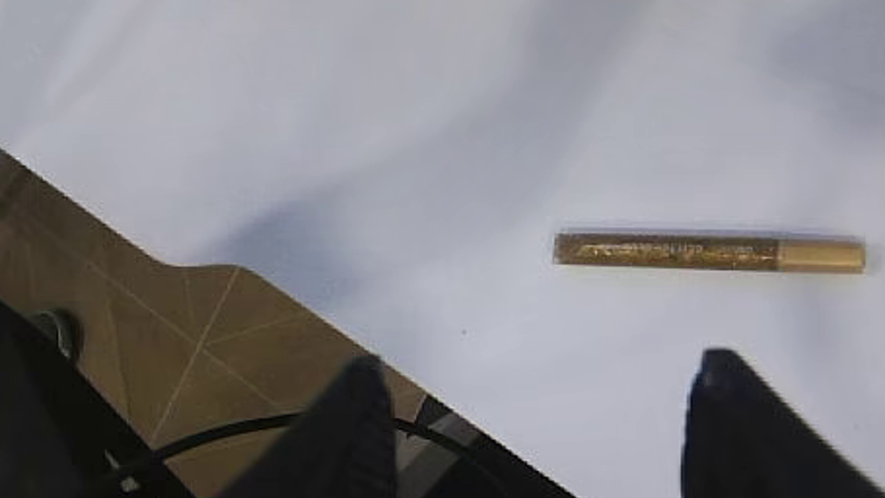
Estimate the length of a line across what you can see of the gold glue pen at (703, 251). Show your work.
Physical span ≈ 13.0 cm
Edge pixels: (555, 247), (864, 257)
Span in the image = sqrt((864 - 555)^2 + (257 - 247)^2) = 309 px
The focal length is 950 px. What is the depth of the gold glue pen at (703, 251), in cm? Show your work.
Distance = focal length * physical span / span in the image = 950 * 13.0 / 309 = 40.0 cm
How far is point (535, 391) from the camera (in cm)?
43.0
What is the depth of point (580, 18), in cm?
44.1
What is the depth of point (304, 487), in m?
0.09
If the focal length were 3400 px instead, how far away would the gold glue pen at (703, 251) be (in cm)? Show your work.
Distance = focal length * physical span / span in the image = 3400 * 13.0 / 309 = 143.0 cm
